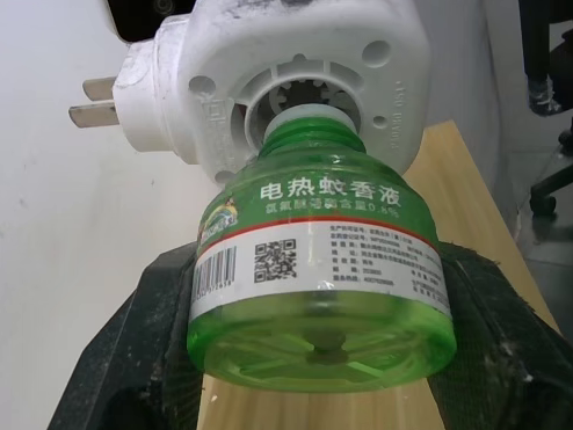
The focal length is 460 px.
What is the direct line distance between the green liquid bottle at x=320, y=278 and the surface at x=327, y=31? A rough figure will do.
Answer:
5cm.
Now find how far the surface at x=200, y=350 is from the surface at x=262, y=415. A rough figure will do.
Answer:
25cm.
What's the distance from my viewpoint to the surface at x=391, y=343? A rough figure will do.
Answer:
7cm.
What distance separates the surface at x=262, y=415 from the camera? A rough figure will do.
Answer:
30cm.
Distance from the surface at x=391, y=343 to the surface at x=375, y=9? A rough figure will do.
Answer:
6cm.
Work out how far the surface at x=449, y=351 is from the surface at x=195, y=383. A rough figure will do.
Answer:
4cm.
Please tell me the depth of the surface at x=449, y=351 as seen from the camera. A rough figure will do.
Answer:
7cm.
